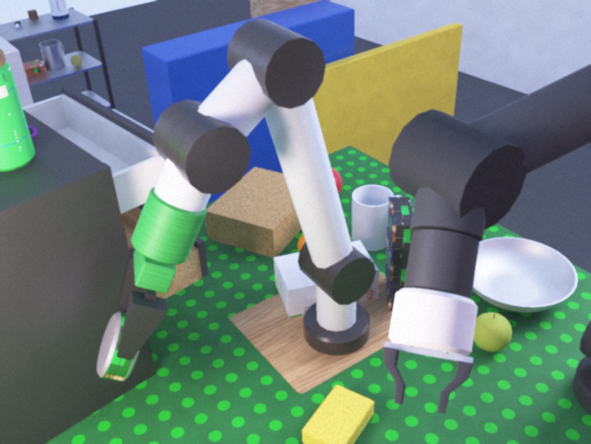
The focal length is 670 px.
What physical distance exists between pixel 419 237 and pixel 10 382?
22.28 inches

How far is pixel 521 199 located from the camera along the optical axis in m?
2.82

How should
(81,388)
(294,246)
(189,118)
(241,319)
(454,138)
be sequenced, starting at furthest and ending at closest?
(294,246), (241,319), (81,388), (189,118), (454,138)

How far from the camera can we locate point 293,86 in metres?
0.77

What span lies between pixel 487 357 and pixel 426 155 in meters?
0.51

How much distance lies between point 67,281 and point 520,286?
0.76m

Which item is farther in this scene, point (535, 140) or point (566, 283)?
point (566, 283)

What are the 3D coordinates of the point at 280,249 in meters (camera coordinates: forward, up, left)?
(1.295, -0.054, 0.029)

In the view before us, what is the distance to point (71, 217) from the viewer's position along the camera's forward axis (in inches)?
32.67

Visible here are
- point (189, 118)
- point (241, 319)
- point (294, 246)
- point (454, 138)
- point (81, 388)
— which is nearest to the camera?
point (454, 138)

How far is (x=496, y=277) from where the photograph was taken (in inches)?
47.44

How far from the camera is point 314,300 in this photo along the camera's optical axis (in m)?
1.14

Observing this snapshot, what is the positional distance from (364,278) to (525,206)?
1968 millimetres

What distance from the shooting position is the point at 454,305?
624 mm

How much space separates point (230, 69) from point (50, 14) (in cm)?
192.0

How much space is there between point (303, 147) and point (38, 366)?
1.489ft

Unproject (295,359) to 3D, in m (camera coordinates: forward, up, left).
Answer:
(1.062, -0.218, -0.001)

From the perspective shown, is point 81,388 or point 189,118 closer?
point 189,118

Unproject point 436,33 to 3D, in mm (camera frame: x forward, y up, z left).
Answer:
(2576, 725, -546)

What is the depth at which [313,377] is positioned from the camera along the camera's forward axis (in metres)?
1.03

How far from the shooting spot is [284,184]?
1.38 metres

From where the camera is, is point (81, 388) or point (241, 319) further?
point (241, 319)

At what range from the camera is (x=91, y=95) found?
2.65m
